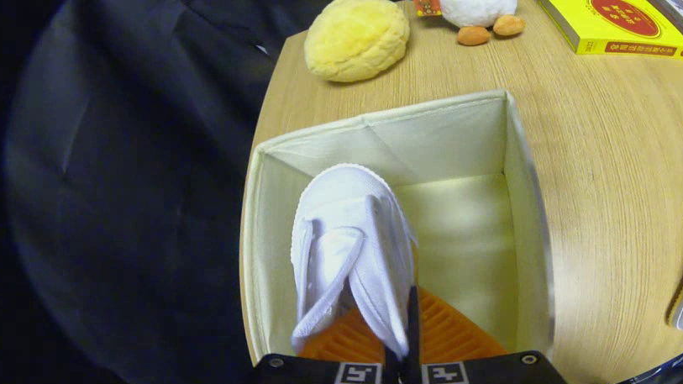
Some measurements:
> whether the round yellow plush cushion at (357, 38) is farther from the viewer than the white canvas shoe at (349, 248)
yes
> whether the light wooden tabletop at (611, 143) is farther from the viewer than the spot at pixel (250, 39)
no
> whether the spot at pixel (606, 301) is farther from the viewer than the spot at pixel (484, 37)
no
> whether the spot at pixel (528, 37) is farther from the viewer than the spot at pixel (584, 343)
yes
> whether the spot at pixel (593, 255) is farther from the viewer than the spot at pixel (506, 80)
no
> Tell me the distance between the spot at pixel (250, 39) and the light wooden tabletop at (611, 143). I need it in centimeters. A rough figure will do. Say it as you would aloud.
ninety-five centimetres
